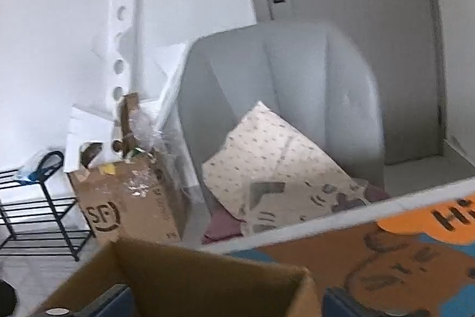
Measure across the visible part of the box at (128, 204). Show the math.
Actual size ~ 44.2 cm
Edges: (84, 215), (181, 192)
Size in pixels = sqrt((181 - 84)**2 + (215 - 192)**2) = 100 px
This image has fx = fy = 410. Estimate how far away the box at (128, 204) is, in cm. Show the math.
Depth = focal length * actual size / size in pixels = 410 * 44.2 / 100 = 181.2 cm
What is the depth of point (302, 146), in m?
0.927
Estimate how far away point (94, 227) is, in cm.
174.3
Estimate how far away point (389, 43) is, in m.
1.676
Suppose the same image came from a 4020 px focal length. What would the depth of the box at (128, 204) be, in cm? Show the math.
Depth = focal length * actual size / size in pixels = 4020 * 44.2 / 100 = 1776.8 cm
